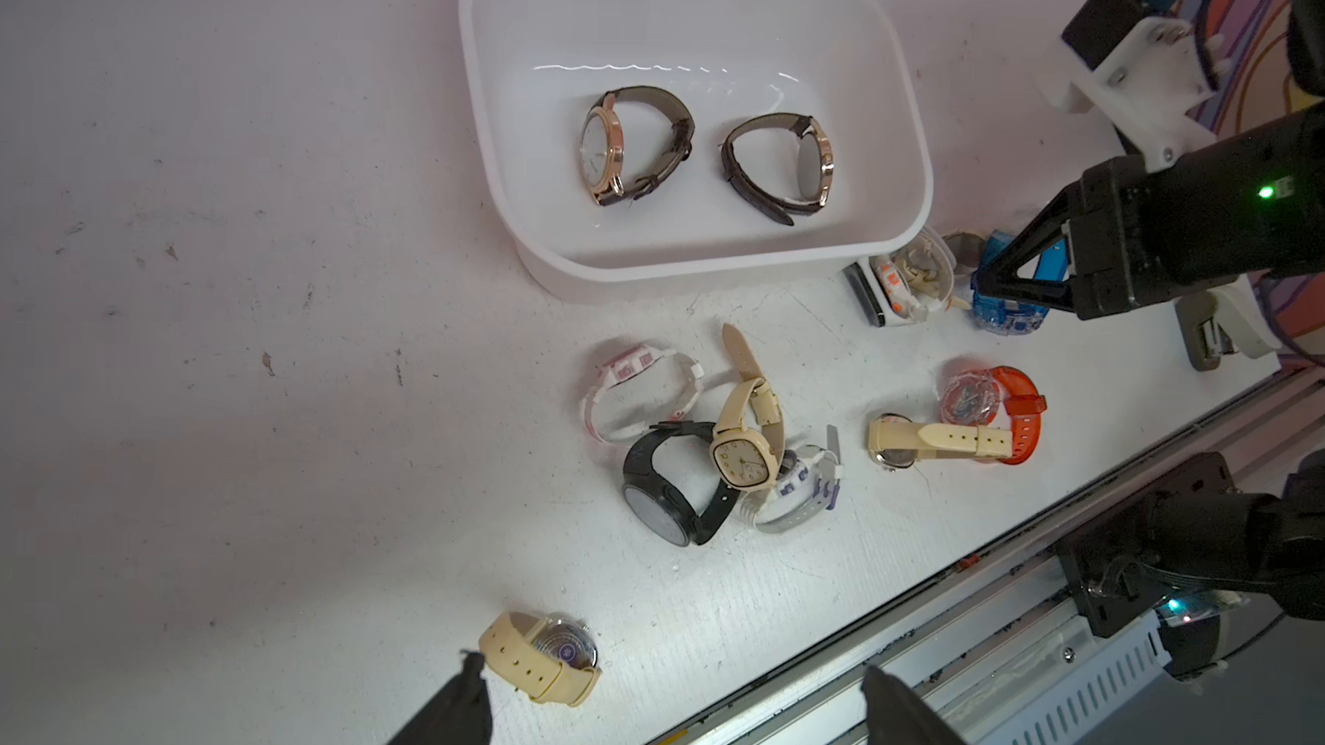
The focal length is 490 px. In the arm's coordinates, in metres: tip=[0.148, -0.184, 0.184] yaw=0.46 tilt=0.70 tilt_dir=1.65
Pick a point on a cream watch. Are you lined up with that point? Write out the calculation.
Cream watch: pixel (543, 667)
Going straight down, the gripper lands at: (573, 585)
Offset right in the picture ~ -0.019 m
Offset up in the picture ~ -0.020 m
Picture right, in the arm's axes = (cos(yaw), sin(yaw)) = (cos(0.46), sin(0.46)) = (0.896, 0.444)
Picture up, in the arm's axes = (-sin(yaw), cos(yaw)) = (-0.444, 0.896)
Move = offset right * picture right + offset up * picture up = -0.019 * (0.896, 0.444) + (-0.020) * (-0.444, 0.896) = (-0.008, -0.026) m
Goal = tip + move = (0.148, -0.184) + (-0.008, -0.026) = (0.140, -0.210) m
Length of the move = sqrt((-0.008)**2 + (-0.026)**2) = 0.027 m
Lined up (within 0.02 m)? 0.027 >= 0.02, so no
